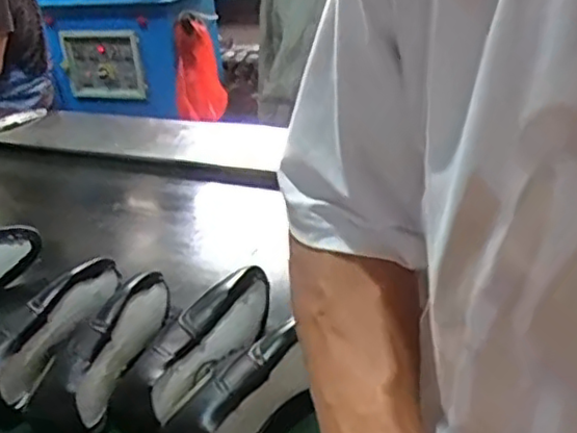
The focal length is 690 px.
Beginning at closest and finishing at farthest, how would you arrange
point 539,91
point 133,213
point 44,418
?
point 539,91 < point 44,418 < point 133,213

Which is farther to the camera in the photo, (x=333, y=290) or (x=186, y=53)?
(x=186, y=53)

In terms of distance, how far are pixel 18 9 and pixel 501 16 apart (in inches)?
88.80

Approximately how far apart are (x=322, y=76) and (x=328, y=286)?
0.126 m

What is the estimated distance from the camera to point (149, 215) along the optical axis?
1.540 meters

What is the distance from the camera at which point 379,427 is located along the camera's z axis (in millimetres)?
365

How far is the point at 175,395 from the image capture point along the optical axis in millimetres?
804

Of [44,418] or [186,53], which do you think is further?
[186,53]

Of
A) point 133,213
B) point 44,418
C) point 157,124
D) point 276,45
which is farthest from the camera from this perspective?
point 276,45

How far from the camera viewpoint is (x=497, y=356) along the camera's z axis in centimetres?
29.2

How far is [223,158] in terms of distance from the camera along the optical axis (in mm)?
1682

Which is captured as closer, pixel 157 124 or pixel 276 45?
pixel 157 124

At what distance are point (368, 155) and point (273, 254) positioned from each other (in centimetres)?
77.0

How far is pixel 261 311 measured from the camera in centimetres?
95.5

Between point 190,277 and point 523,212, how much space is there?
2.942ft

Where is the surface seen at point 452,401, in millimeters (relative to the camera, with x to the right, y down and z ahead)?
(73, 82, 313)

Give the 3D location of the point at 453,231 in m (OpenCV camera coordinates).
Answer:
(0.068, 0.006, 0.290)

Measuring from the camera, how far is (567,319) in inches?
10.52

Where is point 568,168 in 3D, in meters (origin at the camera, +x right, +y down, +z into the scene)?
(0.095, -0.016, 0.242)

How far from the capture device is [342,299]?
0.416 m

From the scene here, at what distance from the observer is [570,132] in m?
0.237

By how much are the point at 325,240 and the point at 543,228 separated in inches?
7.45

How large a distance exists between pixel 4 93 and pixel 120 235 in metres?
0.796
